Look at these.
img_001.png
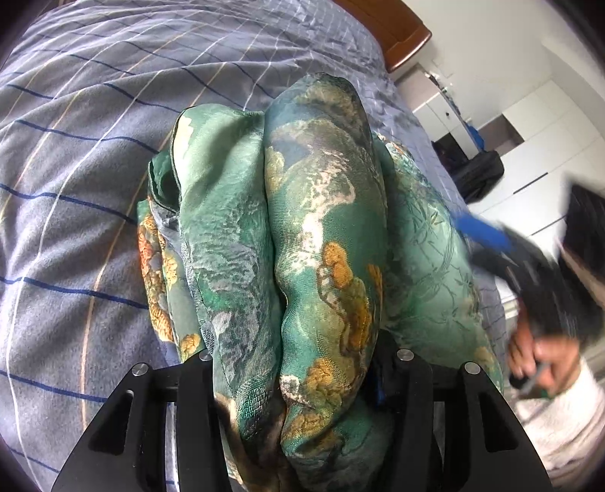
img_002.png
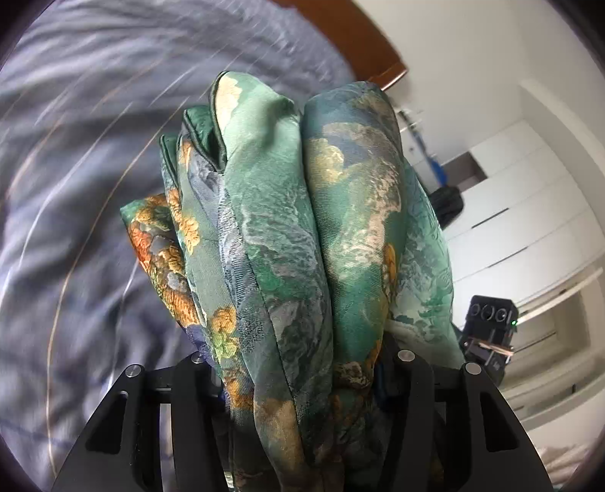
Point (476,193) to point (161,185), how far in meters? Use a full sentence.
Point (161,185) lies at a distance from point (476,193) of about 2.727 m.
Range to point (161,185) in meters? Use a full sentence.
Point (161,185) lies at roughly 0.174 m from the camera.
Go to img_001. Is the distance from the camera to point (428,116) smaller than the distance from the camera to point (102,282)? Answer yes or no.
no
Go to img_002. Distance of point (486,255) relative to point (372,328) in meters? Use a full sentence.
Measured point to point, point (372,328) and point (486,255) are 2.411 m apart.
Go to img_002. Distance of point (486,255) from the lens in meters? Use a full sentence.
The estimated depth of point (486,255) from the camera is 1.747 m.
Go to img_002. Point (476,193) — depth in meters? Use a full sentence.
From where the picture was taken, point (476,193) is about 1.976 m away.
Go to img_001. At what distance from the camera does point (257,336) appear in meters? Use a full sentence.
Point (257,336) lies at roughly 0.063 m from the camera.
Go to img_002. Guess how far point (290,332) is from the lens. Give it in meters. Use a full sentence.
The distance from the camera to point (290,332) is 0.065 m.
